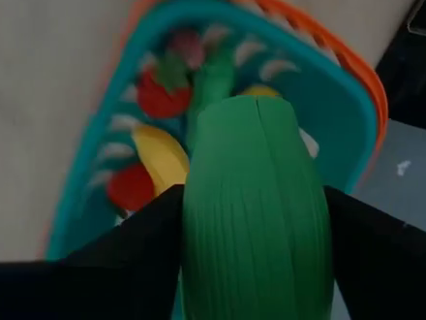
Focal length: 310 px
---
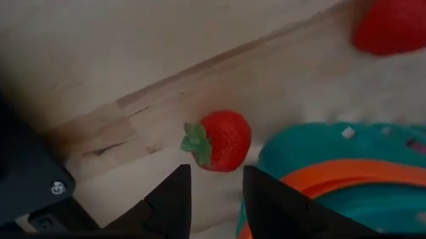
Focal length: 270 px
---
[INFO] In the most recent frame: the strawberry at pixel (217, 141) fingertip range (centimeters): 5.2
